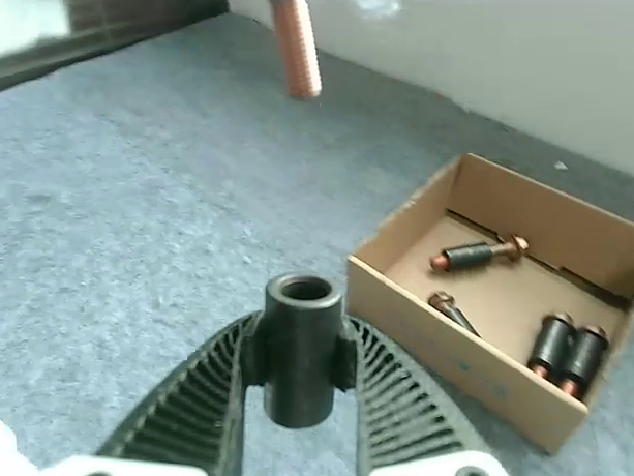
What's the depth of the sleeve at (300, 374) in this frame? In centimetres, please. Round it. Tell me briefly.
Close to 12 cm.
What's the depth of pixel (530, 340) in this frame? In centimetres, please. Round it. Answer in a sentence.
The camera is 31 cm from pixel (530, 340).
I want to know how far pixel (78, 309) is from the camera. In centimetres, please. Round it. Tell me briefly.
Approximately 33 cm.
Pixel (313, 360) — depth? In centimetres, please. Round it. Answer in a sentence.
The depth is 12 cm.
Is pixel (417, 159) nearer the camera than pixel (629, 352), or is it the reverse? Tell me briefly.
Pixel (629, 352), I think.
Pixel (190, 161) is how far from the camera? In centimetres, please. Round it. Tell me briefly.
Depth: 46 cm.
